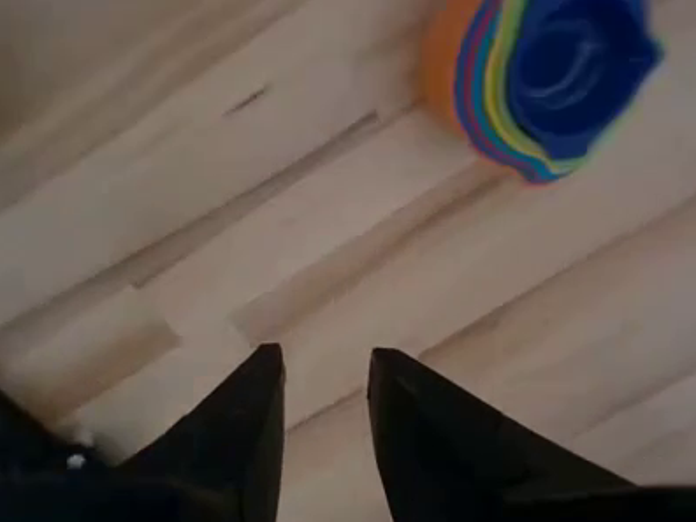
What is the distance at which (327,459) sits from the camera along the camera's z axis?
0.375 metres

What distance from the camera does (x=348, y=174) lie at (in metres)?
0.294

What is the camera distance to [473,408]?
0.081m

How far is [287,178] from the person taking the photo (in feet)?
0.938

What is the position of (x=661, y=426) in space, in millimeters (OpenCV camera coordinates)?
(226, 120, 436)

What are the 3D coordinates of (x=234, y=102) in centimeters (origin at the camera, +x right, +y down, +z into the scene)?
(-5.4, -7.4, 26.4)

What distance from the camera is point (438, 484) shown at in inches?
2.97

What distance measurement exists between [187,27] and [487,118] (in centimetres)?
13.4

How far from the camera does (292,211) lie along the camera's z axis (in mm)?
295

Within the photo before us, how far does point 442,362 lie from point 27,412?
0.819 feet

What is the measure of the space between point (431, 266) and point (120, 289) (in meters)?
0.171

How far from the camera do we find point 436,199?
31.2cm

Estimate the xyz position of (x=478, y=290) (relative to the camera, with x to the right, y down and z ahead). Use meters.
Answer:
(0.075, 0.018, 0.344)

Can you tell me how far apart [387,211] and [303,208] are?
46 millimetres

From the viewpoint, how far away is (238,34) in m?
0.252

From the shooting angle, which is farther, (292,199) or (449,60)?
(292,199)

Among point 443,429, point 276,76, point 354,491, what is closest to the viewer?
point 443,429

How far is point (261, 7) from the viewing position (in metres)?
0.250

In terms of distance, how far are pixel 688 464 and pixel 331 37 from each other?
16.74 inches

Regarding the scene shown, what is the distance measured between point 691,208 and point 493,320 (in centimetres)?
13.0

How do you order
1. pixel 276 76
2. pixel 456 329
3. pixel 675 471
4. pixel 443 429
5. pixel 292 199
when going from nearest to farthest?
pixel 443 429 → pixel 276 76 → pixel 292 199 → pixel 456 329 → pixel 675 471

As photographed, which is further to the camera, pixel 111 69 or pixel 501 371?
pixel 501 371

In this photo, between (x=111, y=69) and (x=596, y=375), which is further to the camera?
(x=596, y=375)
